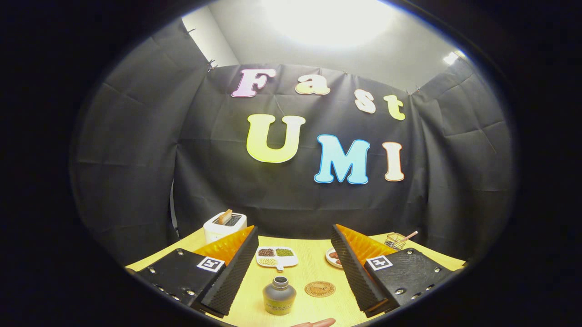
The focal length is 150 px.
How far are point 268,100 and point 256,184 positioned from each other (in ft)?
1.877

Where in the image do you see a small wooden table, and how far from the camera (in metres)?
(313, 268), 0.411 metres

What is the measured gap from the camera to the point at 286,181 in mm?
738

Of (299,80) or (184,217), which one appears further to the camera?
(299,80)

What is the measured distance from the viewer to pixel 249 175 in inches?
28.75

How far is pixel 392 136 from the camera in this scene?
2.725 feet

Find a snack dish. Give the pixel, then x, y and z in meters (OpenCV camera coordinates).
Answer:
(277,258), at (-0.069, 0.386, 0.465)

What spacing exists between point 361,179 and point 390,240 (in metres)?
0.412

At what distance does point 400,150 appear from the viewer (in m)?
0.820

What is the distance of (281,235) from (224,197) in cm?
37.3

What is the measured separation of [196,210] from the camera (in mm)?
691

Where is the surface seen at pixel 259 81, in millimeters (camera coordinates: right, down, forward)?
(-240, -686, 823)

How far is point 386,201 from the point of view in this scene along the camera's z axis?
76.1 cm

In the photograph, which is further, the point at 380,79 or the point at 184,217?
the point at 380,79

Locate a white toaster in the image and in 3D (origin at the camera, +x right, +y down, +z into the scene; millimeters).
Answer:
[224,227], at (-230, 218, 409)

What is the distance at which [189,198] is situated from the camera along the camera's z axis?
693 millimetres

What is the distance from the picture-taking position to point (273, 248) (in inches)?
21.12

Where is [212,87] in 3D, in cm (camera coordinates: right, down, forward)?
(-59.0, -66.6, 78.8)

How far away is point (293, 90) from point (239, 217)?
87.3 centimetres
